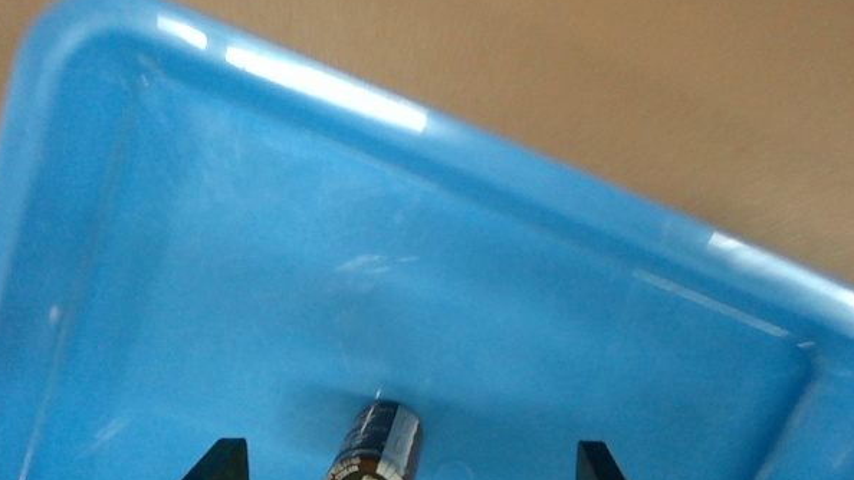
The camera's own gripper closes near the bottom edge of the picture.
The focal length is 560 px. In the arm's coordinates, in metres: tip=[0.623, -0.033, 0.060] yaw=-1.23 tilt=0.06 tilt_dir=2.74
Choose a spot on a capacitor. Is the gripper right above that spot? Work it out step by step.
Capacitor: pixel (370, 467)
Where the gripper would land: (429, 392)
Gap right in the picture ≈ -0.016 m
Gap up in the picture ≈ -0.009 m
Picture right, in the arm's axes = (cos(yaw), sin(yaw)) = (cos(-1.23), sin(-1.23)) = (0.334, -0.942)
Picture up, in the arm's axes = (-sin(yaw), cos(yaw)) = (0.942, 0.334)
Move = gap right · picture right + gap up · picture up = -0.016 · (0.334, -0.942) + (-0.009) · (0.942, 0.334) = (-0.014, 0.012) m
New position = tip + move = (0.623, -0.033) + (-0.014, 0.012) = (0.609, -0.021) m
Distance to move = √((-0.014)² + 0.012²) = 0.018 m
Lined up (within 0.02 m)? 0.018 < 0.02, so yes
